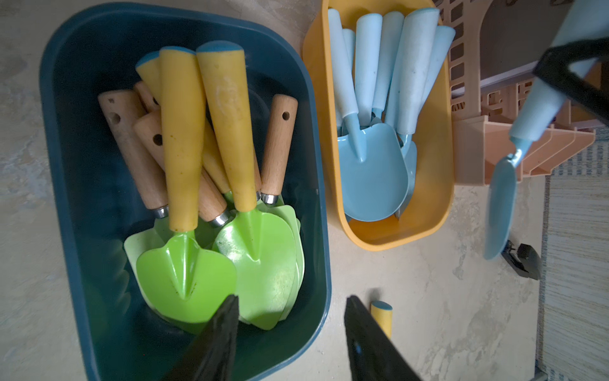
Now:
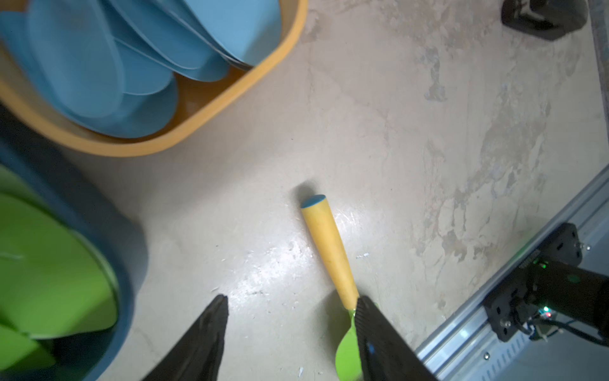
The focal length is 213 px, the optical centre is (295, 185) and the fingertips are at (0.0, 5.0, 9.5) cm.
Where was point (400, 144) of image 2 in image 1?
[431, 294]
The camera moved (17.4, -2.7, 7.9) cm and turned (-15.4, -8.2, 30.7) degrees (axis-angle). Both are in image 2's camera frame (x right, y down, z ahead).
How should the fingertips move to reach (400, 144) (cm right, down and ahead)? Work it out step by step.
In image 1: (431, 294)
Lens distortion: small
With the camera's turn undone = (431, 294) rotated by (15.4, 8.2, -30.7) degrees = (494, 145)
Shift in x = 494 - 400 = 94 px
Pixels from centre = 494 - 295 = 199 px
Depth = (focal length * move right - pixels from centre * move ahead) / shift = (213 * 17.4 - 199 * 7.9) / 94 = (3706.2 - 1572.1) / 94 = 2134.1 / 94 = 22.7 cm
Right of the camera ≈ 11.2 cm
Down from the camera ≈ -4.0 cm
From the fingertips = (right, down, depth) - fingertips = (11.2, -4.0, 22.7) - (0.0, 5.0, 9.5) = (11.2, -9.0, 13.2) cm
Between the fingers? no
